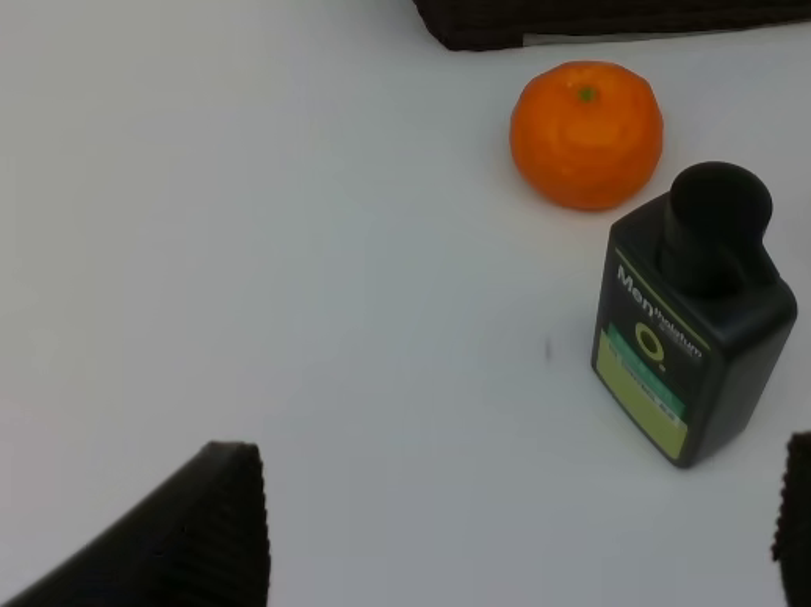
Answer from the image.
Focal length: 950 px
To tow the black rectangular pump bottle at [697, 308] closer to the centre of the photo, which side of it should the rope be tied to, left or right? left
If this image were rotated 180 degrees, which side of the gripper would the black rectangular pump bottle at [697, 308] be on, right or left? left
